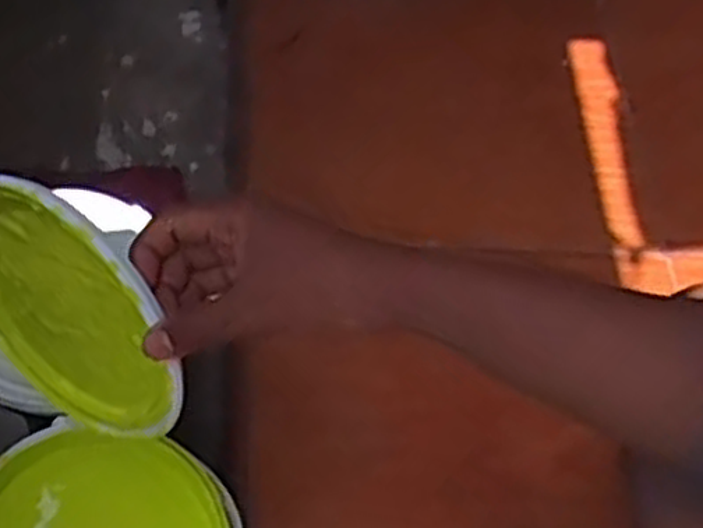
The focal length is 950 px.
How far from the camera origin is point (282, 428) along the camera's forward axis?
0.800m

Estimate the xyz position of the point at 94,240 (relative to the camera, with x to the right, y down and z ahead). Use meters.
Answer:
(-0.129, -0.011, 0.464)

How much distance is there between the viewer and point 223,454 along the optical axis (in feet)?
2.651

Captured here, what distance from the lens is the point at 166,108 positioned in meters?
1.078

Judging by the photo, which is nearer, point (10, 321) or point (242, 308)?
point (242, 308)

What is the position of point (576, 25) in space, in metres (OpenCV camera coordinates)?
(0.294, -0.318, 1.342)

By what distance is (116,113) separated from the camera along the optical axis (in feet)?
3.499

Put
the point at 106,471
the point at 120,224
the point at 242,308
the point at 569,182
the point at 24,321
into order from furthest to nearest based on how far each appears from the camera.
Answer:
1. the point at 569,182
2. the point at 120,224
3. the point at 106,471
4. the point at 24,321
5. the point at 242,308

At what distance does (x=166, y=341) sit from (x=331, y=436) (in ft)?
1.197

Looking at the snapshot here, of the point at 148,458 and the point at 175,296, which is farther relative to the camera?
the point at 148,458

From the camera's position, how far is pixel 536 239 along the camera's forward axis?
1014 mm

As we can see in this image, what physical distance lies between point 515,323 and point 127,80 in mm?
752

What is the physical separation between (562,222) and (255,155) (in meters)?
0.331

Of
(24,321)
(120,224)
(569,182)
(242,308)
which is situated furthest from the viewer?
(569,182)

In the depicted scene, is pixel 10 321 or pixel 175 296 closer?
pixel 175 296

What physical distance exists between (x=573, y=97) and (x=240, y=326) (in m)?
0.722

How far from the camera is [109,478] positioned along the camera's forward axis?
2.146ft

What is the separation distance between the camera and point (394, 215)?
1.054 metres

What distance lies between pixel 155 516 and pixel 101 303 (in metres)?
0.212

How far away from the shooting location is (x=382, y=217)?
1056 mm

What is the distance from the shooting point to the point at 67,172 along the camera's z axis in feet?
3.260

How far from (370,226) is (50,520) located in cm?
53.6

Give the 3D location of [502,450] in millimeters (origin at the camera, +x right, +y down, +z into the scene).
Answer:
(122, 155, 826)
